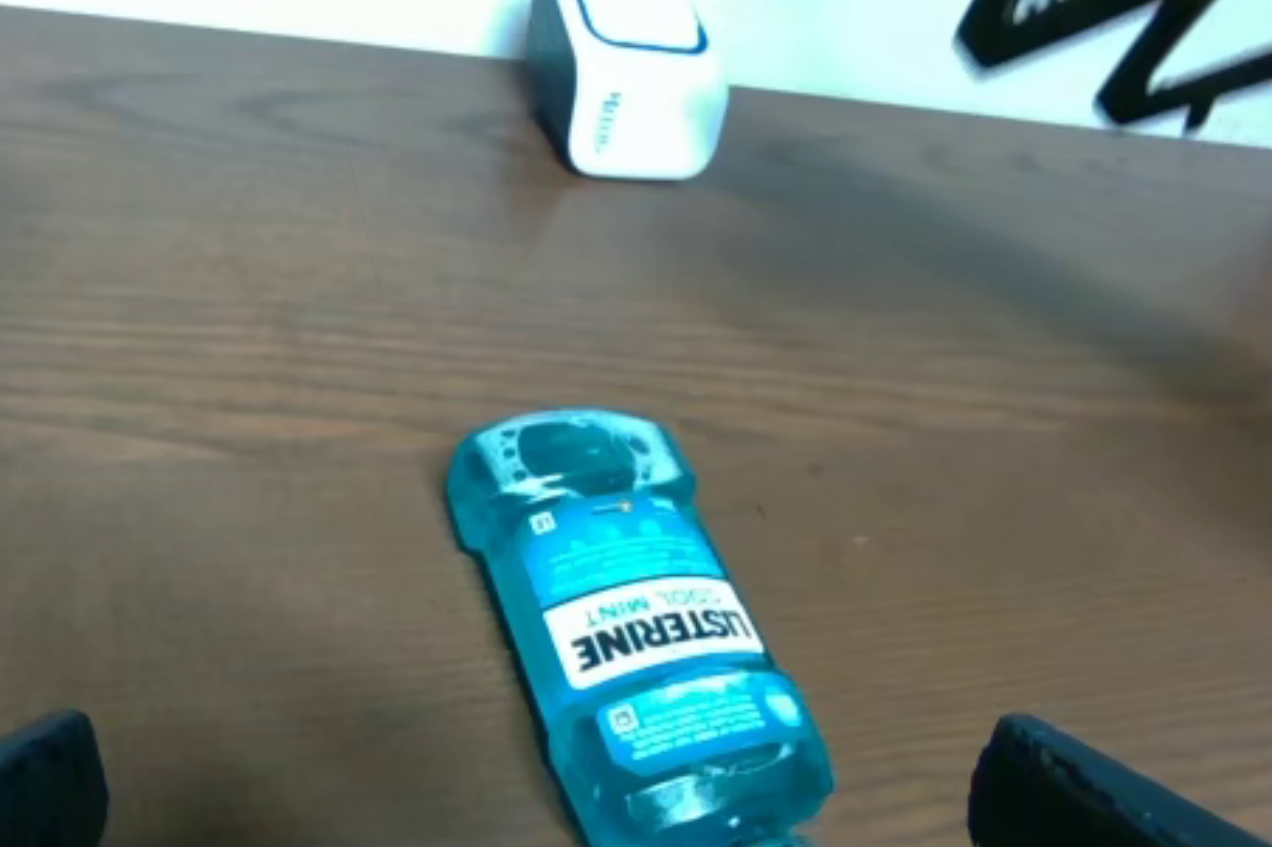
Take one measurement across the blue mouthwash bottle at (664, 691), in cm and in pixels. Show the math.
Real size ≈ 6.2 cm
Edges: (549, 745), (763, 645)
Apparent size = √((763 − 549)² + (745 − 645)²) = 236 px
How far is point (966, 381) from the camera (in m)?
0.43
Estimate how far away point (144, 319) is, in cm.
33.6
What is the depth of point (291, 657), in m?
0.25
